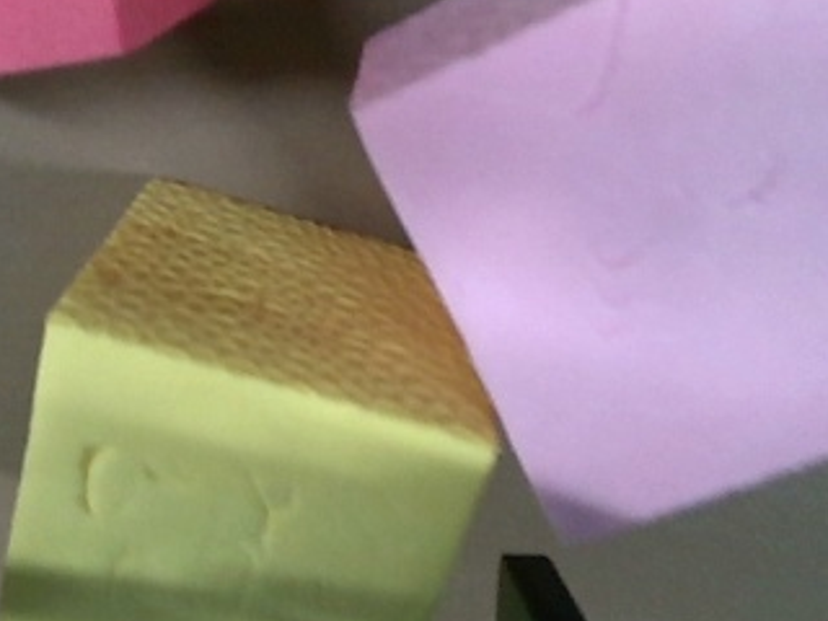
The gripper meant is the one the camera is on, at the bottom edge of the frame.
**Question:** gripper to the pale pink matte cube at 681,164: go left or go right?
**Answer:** Going by the photo, right.

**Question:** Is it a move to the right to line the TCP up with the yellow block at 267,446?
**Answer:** Yes

